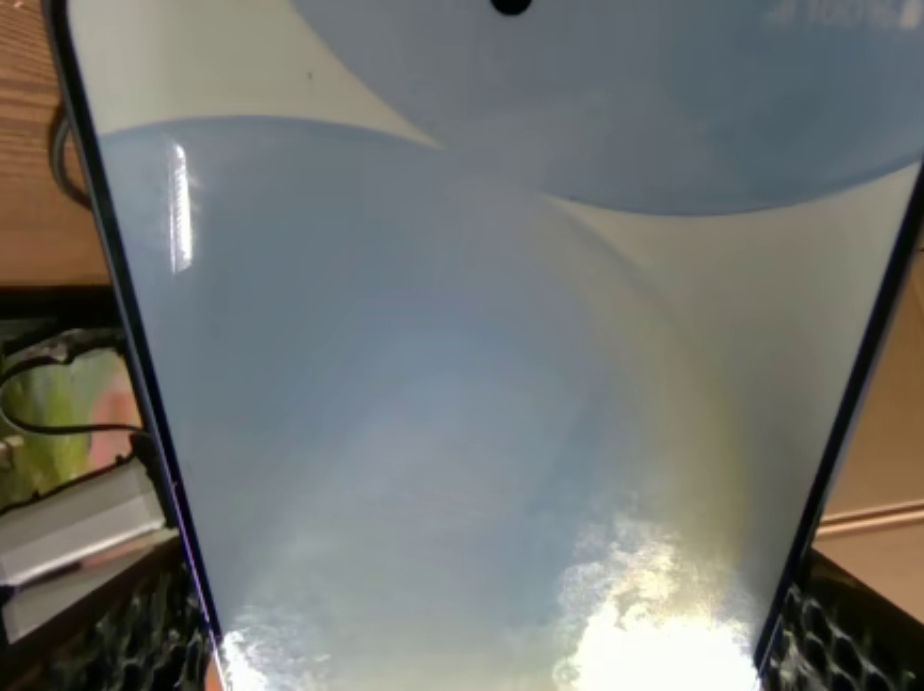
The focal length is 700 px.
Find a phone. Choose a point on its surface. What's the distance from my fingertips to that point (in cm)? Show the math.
Where the fingertips would meet: pixel (496, 575), depth ≈ 9.5 cm
Phone: pixel (513, 182), depth ≈ 6.4 cm
Ahead = object depth − fingertip depth = 6.4 − 9.5 = -3.1 cm
Right of the fingertips ≈ 0.2 cm
Down from the fingertips ≈ -4.7 cm
Total distance = √(ahead² + right² + down²) = √((-3.1)² + 0.2² + (-4.7)²) = 5.6 cm
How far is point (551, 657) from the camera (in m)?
0.092
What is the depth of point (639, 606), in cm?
8.7
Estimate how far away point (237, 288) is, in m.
0.069
